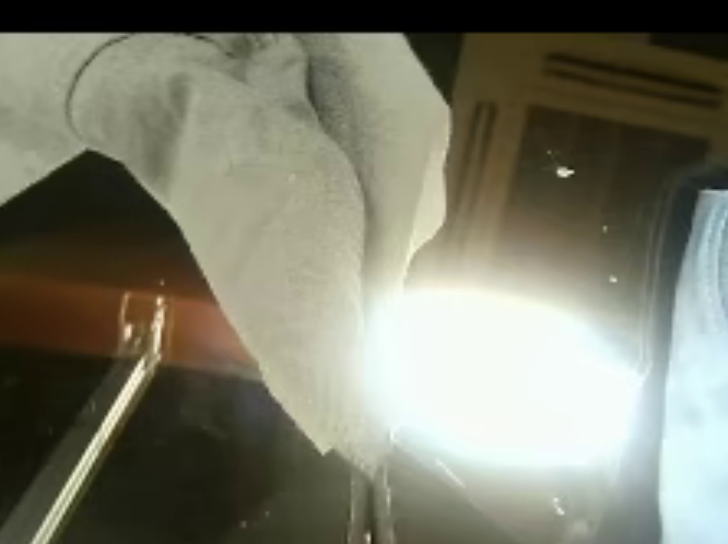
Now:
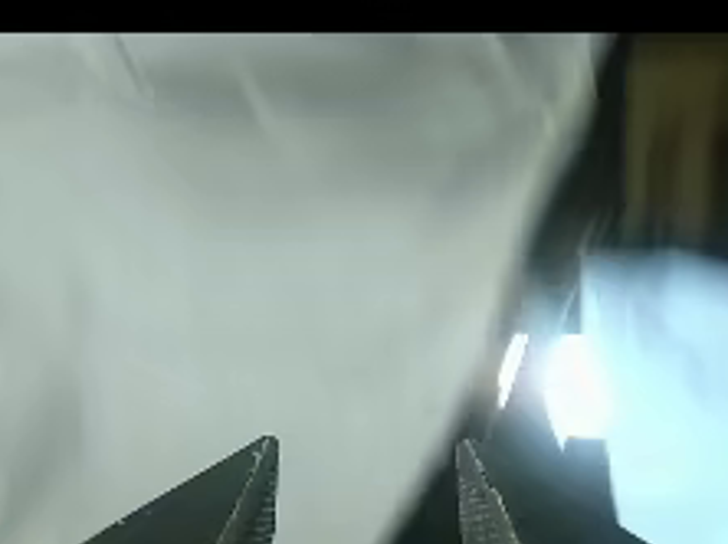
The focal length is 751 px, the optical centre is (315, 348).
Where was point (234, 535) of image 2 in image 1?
on the gripper
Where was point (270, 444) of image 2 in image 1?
on the gripper
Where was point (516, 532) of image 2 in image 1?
on the gripper
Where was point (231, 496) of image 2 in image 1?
on the gripper
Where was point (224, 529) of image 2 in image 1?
on the gripper
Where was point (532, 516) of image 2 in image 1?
on the gripper
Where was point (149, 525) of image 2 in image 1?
on the gripper
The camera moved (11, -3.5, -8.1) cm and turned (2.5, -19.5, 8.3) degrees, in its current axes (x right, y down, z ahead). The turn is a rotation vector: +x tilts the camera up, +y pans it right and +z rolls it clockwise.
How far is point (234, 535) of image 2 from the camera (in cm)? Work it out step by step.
Same point in image 1: it moves with the camera, so can't triangulate
Estimated depth ≈ 12.7 cm
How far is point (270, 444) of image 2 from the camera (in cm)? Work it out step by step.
Same point in image 1: it moves with the camera, so can't triangulate
Estimated depth ≈ 16.1 cm
